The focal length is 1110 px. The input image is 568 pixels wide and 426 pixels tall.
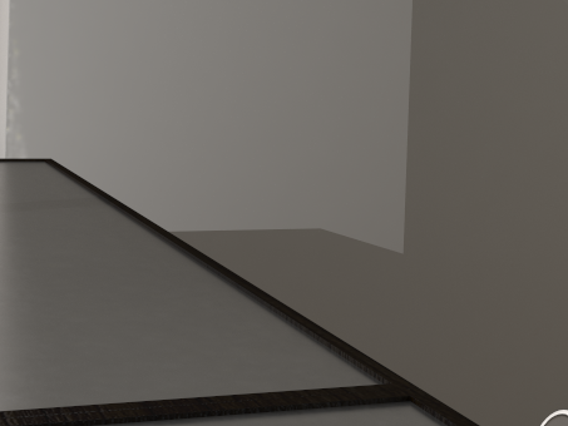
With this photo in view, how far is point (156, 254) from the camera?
52.4 inches

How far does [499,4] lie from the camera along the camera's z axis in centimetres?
314

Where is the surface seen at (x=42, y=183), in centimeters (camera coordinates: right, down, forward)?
(-41, -5, 188)

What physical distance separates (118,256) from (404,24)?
189 cm

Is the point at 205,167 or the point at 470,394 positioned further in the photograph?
the point at 470,394

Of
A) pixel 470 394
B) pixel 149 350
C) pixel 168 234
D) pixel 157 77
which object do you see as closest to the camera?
pixel 149 350

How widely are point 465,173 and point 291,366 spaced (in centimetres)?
233

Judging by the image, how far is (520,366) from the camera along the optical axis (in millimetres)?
3357

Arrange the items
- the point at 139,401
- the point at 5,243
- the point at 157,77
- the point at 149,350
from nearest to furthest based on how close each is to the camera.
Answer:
the point at 139,401
the point at 149,350
the point at 5,243
the point at 157,77

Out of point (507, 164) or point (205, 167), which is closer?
point (205, 167)

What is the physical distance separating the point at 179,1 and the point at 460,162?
0.94 metres

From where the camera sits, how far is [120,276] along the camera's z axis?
1.21 metres

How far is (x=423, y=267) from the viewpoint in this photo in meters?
3.18

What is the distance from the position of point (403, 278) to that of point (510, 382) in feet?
1.61

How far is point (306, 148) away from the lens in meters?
2.98

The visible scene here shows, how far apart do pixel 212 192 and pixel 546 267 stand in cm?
107

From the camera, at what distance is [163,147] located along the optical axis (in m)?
2.82

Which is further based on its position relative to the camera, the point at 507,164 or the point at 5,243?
the point at 507,164

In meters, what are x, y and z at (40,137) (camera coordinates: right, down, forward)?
(-0.60, -0.19, 2.70)

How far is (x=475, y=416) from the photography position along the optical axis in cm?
332

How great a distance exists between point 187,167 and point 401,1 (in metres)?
0.75

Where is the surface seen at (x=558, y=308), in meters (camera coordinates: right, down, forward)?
(0.80, 0.28, 3.38)

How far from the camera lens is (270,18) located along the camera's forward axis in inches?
113
